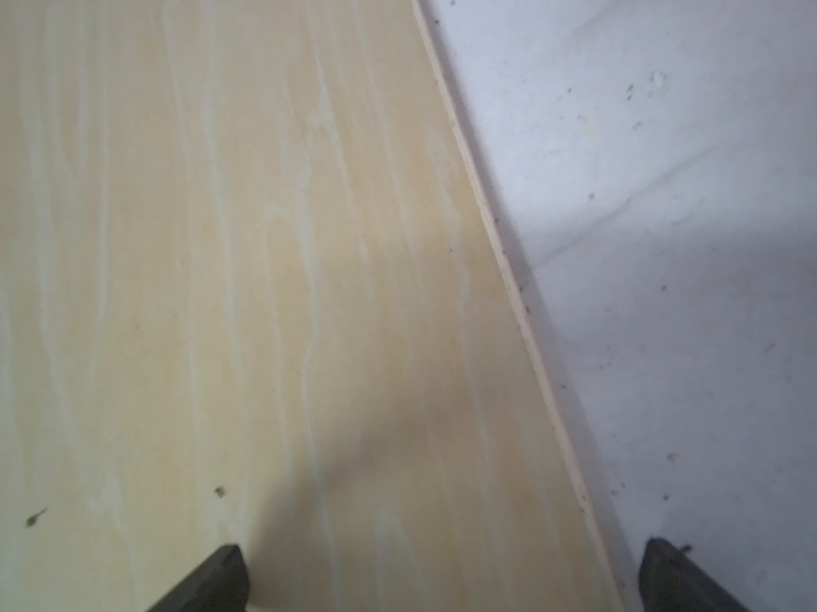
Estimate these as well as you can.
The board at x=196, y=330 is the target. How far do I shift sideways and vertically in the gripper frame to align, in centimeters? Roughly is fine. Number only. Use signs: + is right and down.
-7, -4
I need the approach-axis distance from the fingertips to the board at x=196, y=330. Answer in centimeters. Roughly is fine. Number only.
4
